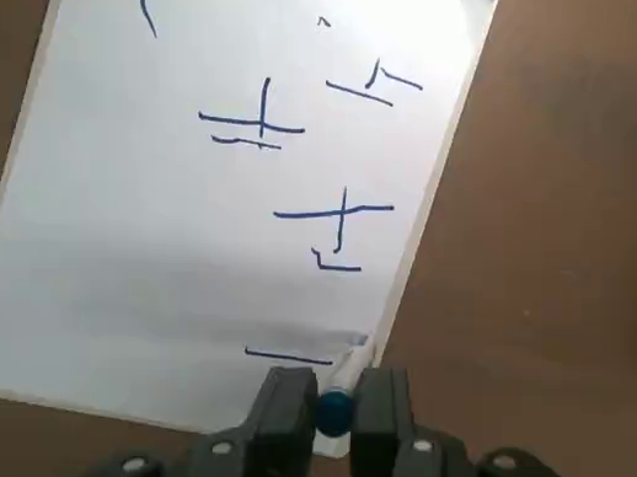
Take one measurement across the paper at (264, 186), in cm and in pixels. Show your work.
Real size ~ 21.9 cm
Edges: (21, 118), (420, 230)
Apparent size = sqrt((420 - 21)**2 + (230 - 118)**2) = 414 px
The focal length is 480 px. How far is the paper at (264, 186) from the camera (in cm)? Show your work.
Depth = focal length * real size / apparent size = 480 * 21.9 / 414 = 25.4 cm
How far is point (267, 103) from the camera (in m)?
0.260
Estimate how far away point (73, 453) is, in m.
0.261
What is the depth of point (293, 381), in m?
0.136
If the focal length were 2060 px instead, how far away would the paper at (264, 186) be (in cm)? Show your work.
Depth = focal length * real size / apparent size = 2060 * 21.9 / 414 = 109.0 cm
